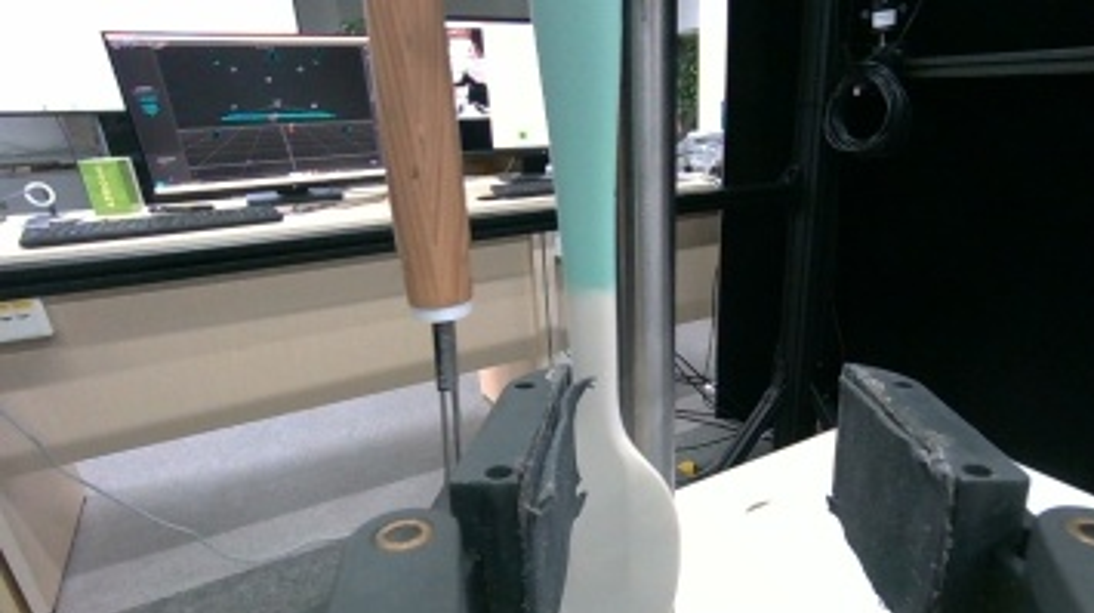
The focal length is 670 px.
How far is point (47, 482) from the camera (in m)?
1.430
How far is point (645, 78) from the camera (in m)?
0.164
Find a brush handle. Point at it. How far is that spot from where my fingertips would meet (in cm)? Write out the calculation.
Where the fingertips would meet: pixel (713, 407), depth ≈ 11.2 cm
Brush handle: pixel (402, 93), depth ≈ 15.1 cm
Forward = object depth - fingertip depth = 15.1 - 11.2 = 3.9 cm
Right of the fingertips ≈ -6.7 cm
Down from the fingertips ≈ -6.9 cm
Straight-line distance = √(forward² + right² + down²) = √(3.9² + (-6.7)² + (-6.9)²) = 10.4 cm
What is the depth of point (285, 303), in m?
1.343
